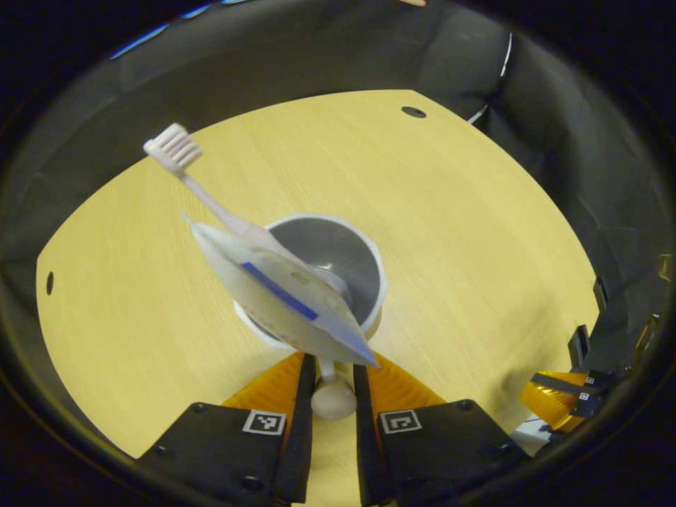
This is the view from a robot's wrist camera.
### What's the range from the camera to the spot at column 486, row 306 (cm)? Number only.
24.2

### Am I right that the spot at column 201, row 339 is closer to the camera than the spot at column 148, row 246, or not?
Yep.

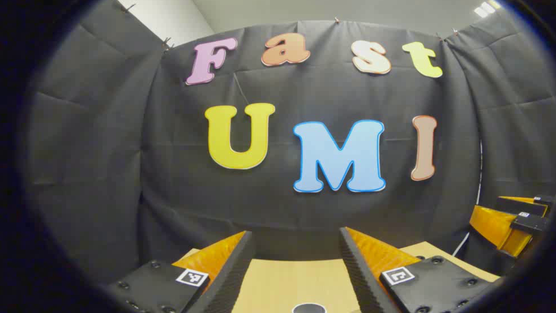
### What's the range from the camera to the spot at column 344, row 76 (cm)? Number only.
72.6

### Am I right that the spot at column 181, row 193 is closer to the camera than the spot at column 406, row 115, or not?
Nope.

